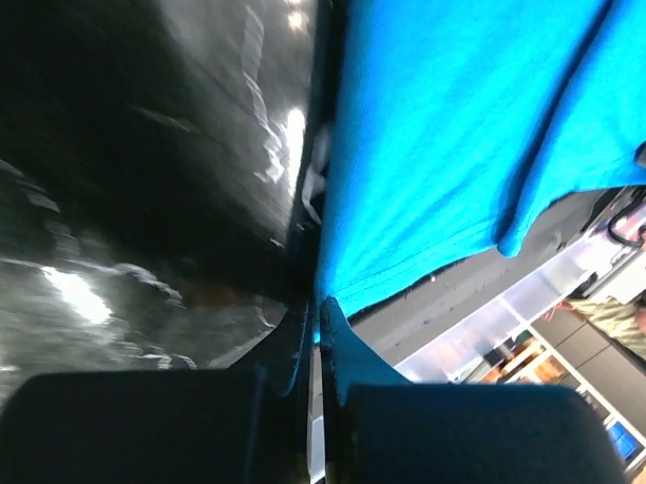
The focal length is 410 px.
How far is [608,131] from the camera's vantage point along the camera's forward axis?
0.186m

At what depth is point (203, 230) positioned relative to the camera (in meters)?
0.095

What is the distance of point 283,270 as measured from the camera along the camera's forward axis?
0.420ft

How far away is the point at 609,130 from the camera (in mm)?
185

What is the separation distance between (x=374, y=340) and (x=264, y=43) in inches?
7.56

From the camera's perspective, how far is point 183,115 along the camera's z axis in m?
0.072

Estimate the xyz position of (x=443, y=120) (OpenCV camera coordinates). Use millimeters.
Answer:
(34, -34, 115)

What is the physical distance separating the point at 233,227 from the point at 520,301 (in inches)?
16.46

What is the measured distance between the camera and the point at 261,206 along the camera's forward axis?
0.330ft

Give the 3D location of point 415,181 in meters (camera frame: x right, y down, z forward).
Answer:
(0.029, -0.019, 0.128)

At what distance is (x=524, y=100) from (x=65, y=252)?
0.136 meters

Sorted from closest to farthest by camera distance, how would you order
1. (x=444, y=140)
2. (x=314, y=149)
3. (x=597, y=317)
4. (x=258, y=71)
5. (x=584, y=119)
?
(x=258, y=71) → (x=314, y=149) → (x=444, y=140) → (x=584, y=119) → (x=597, y=317)

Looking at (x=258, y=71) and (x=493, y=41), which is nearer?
(x=258, y=71)

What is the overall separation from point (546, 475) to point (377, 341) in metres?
0.215

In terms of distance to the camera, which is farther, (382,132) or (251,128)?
(382,132)

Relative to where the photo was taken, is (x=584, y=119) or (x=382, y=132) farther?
(x=584, y=119)

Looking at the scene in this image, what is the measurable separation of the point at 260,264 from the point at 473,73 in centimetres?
7.7

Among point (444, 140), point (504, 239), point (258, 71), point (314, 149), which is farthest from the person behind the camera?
point (504, 239)

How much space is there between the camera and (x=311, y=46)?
7.7cm

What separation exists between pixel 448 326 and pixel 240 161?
270 millimetres

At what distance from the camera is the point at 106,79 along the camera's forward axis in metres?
0.060

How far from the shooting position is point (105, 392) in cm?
3.3

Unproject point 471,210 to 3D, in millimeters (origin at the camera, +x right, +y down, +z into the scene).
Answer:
(60, -13, 167)
